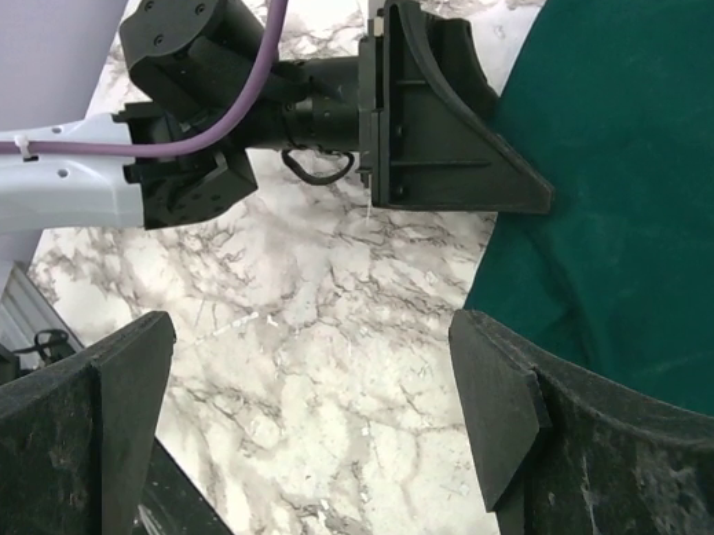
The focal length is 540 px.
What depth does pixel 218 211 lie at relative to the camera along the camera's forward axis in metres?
0.363

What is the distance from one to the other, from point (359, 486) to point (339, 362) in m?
0.091

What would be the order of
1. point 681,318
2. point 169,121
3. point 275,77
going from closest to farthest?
1. point 681,318
2. point 275,77
3. point 169,121

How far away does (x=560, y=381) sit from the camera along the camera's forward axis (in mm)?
91

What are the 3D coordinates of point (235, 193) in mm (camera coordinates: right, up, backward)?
(-79, 48, -349)

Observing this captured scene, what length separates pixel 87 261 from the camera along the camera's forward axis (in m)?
0.678

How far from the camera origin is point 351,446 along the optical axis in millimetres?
407

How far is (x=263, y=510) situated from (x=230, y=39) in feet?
1.197

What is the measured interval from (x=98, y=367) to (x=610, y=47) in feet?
0.935

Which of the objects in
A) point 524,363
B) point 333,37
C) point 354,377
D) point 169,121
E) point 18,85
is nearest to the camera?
point 524,363

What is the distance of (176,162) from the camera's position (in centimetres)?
32.3

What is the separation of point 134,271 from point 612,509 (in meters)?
0.617

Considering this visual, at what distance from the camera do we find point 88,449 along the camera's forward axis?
0.310 feet

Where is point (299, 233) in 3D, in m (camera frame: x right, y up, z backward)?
(-0.051, 0.030, -0.470)

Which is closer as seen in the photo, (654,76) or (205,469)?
(654,76)

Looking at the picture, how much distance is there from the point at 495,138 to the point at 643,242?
8.3cm

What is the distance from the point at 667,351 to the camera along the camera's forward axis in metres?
0.238

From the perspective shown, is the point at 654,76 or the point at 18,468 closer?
the point at 18,468

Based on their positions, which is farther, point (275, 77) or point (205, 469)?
point (205, 469)

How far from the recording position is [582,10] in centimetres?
29.3

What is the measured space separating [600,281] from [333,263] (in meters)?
0.228

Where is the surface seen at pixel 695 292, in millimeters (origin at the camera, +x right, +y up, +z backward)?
(146, -11, -238)

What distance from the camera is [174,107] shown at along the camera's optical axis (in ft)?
0.986
